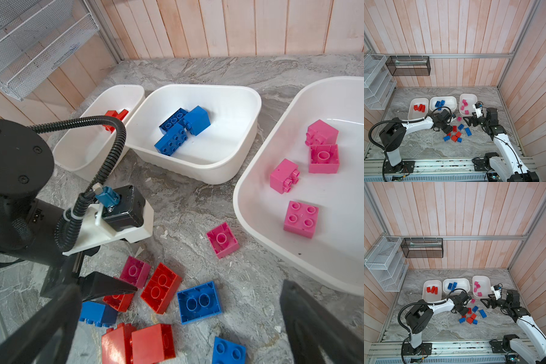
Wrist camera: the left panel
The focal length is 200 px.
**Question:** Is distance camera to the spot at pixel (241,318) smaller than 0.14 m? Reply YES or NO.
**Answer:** NO.

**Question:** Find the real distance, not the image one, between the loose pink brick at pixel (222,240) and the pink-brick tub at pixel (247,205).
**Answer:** 0.058 m.

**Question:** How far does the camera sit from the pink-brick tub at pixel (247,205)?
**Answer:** 0.259 m.

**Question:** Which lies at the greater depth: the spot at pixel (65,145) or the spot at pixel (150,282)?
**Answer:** The spot at pixel (65,145).

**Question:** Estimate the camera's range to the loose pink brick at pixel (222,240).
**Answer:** 0.279 m.

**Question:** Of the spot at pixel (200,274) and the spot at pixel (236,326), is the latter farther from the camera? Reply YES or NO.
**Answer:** NO.

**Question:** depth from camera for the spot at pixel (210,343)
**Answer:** 0.236 m.

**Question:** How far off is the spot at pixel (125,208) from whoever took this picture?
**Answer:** 0.179 m.

